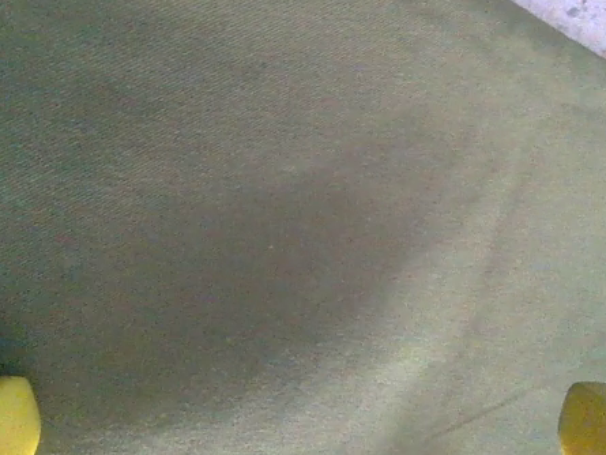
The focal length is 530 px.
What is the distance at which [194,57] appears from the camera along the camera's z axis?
10.1 cm

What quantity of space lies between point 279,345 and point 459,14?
0.293 feet

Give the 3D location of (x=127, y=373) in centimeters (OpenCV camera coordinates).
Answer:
(-3.7, 3.0, 11.0)

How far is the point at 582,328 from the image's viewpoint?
17.7 cm

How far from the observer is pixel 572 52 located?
0.145m

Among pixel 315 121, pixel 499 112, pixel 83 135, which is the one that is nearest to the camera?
pixel 83 135

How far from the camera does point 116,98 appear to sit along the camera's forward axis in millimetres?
96

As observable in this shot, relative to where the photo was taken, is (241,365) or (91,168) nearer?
(91,168)

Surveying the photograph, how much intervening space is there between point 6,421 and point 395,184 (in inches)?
3.67

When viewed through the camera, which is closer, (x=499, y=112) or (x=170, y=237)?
(x=170, y=237)

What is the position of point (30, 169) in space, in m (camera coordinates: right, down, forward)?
(-0.049, -0.010, 0.093)

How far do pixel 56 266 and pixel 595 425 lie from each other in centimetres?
9.7

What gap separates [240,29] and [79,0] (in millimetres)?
30

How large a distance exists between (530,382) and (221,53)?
139 mm

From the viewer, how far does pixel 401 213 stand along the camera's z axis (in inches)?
5.19

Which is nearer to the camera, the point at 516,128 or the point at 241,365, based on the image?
the point at 241,365

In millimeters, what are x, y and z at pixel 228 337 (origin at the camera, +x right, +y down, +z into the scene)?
(-17, 24, 118)

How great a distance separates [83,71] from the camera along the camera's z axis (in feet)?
0.304

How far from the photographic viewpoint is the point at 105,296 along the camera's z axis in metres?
0.104

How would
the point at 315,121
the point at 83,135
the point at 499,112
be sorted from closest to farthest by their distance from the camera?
1. the point at 83,135
2. the point at 315,121
3. the point at 499,112

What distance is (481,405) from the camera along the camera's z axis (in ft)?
0.534

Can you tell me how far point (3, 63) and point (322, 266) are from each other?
0.251ft

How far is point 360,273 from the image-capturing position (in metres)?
0.130
